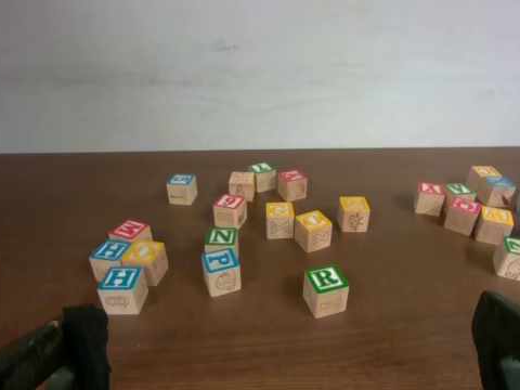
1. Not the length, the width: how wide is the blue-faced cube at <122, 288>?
Maybe 1.6 in.
